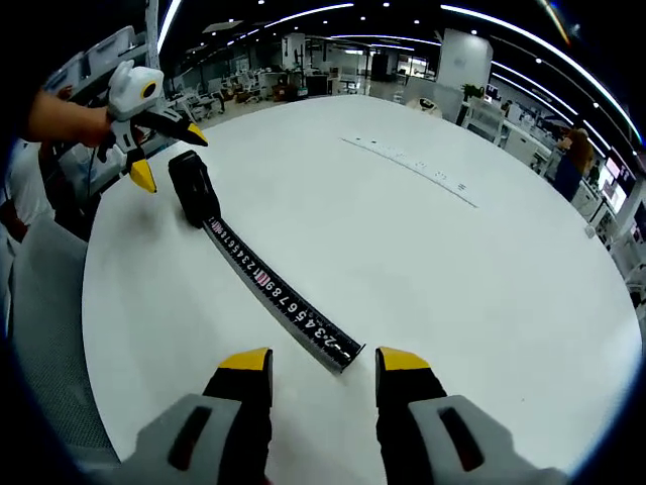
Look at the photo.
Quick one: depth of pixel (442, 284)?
About 19.3 centimetres.

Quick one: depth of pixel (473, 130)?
About 183.0 centimetres.

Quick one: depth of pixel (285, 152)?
About 36.9 centimetres.

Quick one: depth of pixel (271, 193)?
About 28.2 centimetres.

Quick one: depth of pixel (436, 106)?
About 107.7 centimetres.

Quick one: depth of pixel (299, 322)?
About 15.6 centimetres.

